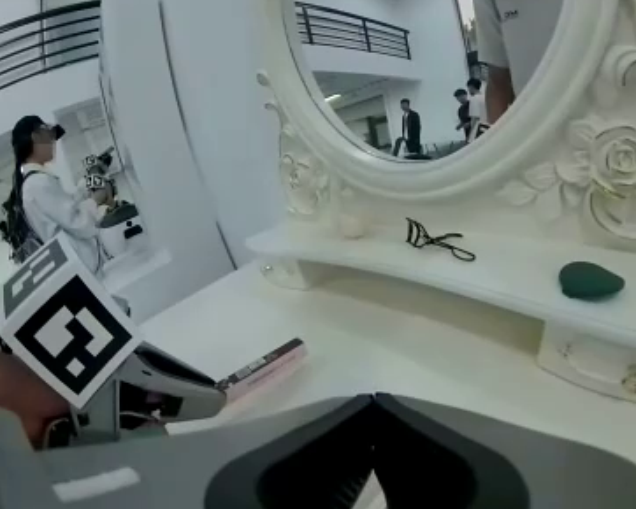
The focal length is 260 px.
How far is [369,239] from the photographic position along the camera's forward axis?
38.6 cm

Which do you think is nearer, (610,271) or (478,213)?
(610,271)

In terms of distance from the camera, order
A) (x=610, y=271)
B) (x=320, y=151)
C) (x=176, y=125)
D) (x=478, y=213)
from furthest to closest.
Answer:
(x=176, y=125)
(x=320, y=151)
(x=478, y=213)
(x=610, y=271)

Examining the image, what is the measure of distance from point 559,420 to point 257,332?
40.4 cm

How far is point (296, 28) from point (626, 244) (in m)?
0.61

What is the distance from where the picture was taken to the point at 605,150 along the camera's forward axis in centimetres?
14.4

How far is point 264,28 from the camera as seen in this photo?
427 millimetres

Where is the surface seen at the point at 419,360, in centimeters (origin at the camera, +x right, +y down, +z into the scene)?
(10.8, 11.9, 26.4)

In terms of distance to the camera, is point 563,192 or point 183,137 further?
point 183,137

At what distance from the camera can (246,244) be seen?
575 millimetres

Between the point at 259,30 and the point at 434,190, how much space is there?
1.506ft

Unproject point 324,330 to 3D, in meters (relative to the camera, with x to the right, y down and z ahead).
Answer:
(0.007, 0.108, 0.370)

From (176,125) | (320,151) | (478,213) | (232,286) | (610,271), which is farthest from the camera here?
(176,125)

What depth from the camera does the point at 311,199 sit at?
0.54 meters

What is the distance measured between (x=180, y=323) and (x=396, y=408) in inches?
21.55

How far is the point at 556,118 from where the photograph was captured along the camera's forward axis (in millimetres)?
171

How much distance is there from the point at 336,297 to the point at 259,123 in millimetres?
496

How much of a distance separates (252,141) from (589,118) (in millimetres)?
732

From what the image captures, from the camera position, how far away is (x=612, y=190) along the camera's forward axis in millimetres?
148

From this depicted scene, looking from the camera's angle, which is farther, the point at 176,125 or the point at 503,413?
the point at 176,125

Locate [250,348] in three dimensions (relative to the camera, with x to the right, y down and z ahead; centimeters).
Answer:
(-10.3, 13.7, 38.4)

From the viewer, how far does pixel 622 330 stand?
0.10 meters

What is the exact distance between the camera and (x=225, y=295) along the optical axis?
58.9 centimetres
